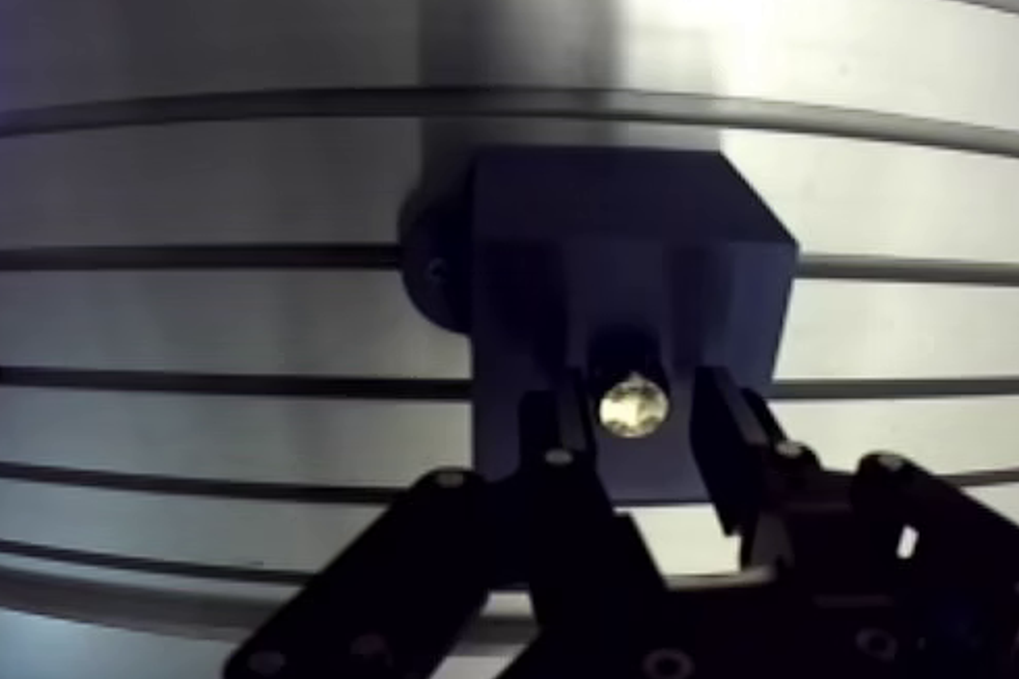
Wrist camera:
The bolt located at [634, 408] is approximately 1.6 cm in width.
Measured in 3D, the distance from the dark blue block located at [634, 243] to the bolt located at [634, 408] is 3.7 cm.
